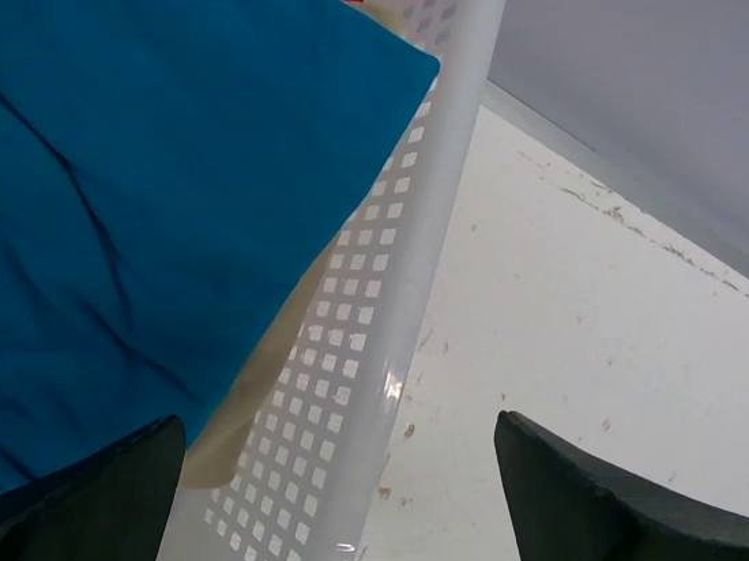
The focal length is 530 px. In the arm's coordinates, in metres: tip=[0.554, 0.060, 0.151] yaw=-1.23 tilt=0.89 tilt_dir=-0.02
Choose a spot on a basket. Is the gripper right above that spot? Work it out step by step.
Basket: at (256, 557)
Going straight down, the gripper lands at: (270, 386)
Error right in the picture ≈ -0.008 m
Error up in the picture ≈ -0.067 m
Picture right, in the arm's axes = (cos(yaw), sin(yaw)) = (cos(-1.23), sin(-1.23)) = (0.334, -0.942)
Picture up, in the arm's axes = (-sin(yaw), cos(yaw)) = (0.942, 0.334)
Move = error right * picture right + error up * picture up = -0.008 * (0.334, -0.942) + (-0.067) * (0.942, 0.334) = (-0.066, -0.015) m
Goal = tip + move = (0.554, 0.060) + (-0.066, -0.015) = (0.488, 0.045) m
Length of the move = sqrt((-0.066)^2 + (-0.015)^2) = 0.068 m
Lined up (within 0.02 m)? 0.068 >= 0.02, so no
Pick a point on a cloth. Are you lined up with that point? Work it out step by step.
Cloth: at (145, 164)
Going straight down, the gripper lands at: (270, 386)
Error right in the picture ≈ -0.049 m
Error up in the picture ≈ 0.078 m
Picture right, in the arm's axes = (cos(yaw), sin(yaw)) = (cos(-1.23), sin(-1.23)) = (0.334, -0.942)
Picture up, in the arm's axes = (-sin(yaw), cos(yaw)) = (0.942, 0.334)
Move = error right * picture right + error up * picture up = -0.049 * (0.334, -0.942) + 0.078 * (0.942, 0.334) = (0.057, 0.072) m
Goal = tip + move = (0.554, 0.060) + (0.057, 0.072) = (0.611, 0.132) m
Length of the move = sqrt(0.057^2 + 0.072^2) = 0.092 m
Lined up (within 0.02 m)? 0.092 >= 0.02, so no
